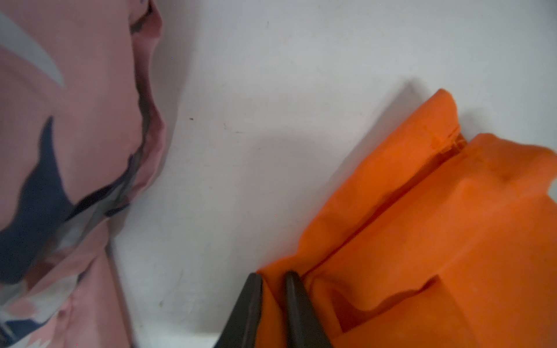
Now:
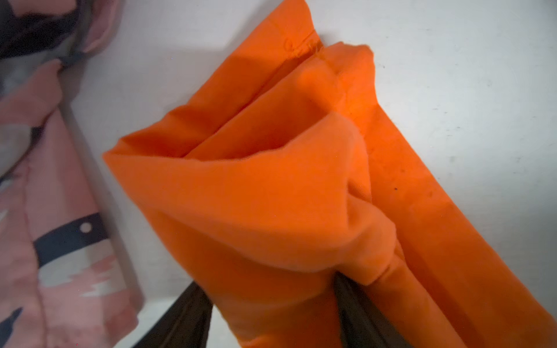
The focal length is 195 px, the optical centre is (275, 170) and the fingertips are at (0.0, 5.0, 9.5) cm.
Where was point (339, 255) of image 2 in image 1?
out of view
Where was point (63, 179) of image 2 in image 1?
[99, 330]
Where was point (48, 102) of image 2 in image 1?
[96, 250]
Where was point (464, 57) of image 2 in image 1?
out of view
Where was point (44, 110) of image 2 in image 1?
[92, 257]
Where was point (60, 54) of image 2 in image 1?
[109, 206]
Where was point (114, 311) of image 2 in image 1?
out of view
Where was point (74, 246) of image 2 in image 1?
out of view
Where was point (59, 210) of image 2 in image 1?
out of view
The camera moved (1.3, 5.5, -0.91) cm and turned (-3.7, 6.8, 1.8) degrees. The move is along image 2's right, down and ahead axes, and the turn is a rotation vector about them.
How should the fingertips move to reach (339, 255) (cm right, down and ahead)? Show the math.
In image 1: out of view, so can't triangulate
Depth: about 7.1 cm
Right of the camera: about 2.3 cm
Down from the camera: about 2.9 cm
Offset = (right, down, depth) - fingertips = (2.3, 2.9, 7.1) - (0.0, 5.0, 9.5) = (2.3, -2.1, -2.4) cm
Would the fingertips close on that exact spot? no
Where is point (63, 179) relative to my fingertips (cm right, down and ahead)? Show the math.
In image 1: (99, 330)
Lens distortion: small
Corrected for the turn = (99, 330) rotated by (3.7, -6.8, -1.8) degrees = (69, 333)
Disparity in y = 333 - 179 = 154 px
Pixels from centre = 333 - 170 = 163 px
Depth = (focal length * move down - pixels from centre * move ahead) / disparity = (195 * 5.5 - 163 * (-0.91)) / 154 = (1072.5 - (-148.33)) / 154 = 1220.83 / 154 = 7.9 cm
Right of the camera = (x - centre x) * depth / focal length = (63 - 275) * 7.9 / 195 = -8.6 cm
Down from the camera = (y - centre y) * depth / focal length = (179 - 170) * 7.9 / 195 = 0.4 cm
Offset = (right, down, depth) - fingertips = (-8.6, 0.4, 7.9) - (0.0, 5.0, 9.5) = (-8.6, -4.6, -1.6) cm
Would the fingertips close on that exact spot? no
